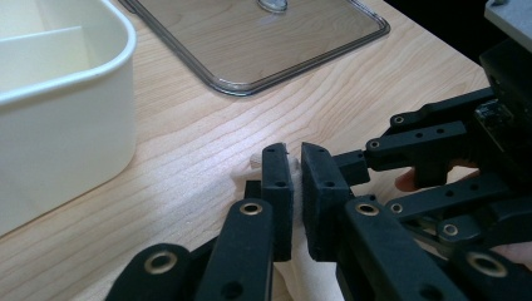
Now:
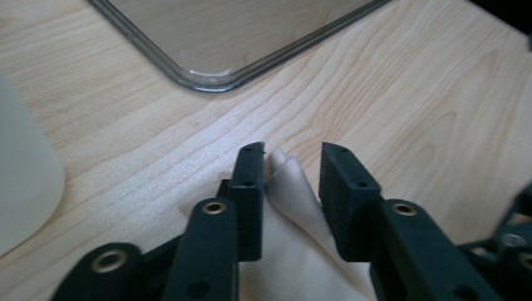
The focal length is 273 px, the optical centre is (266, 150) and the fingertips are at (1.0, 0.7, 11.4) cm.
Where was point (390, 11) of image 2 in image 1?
[379, 46]
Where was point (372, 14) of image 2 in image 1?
[363, 47]
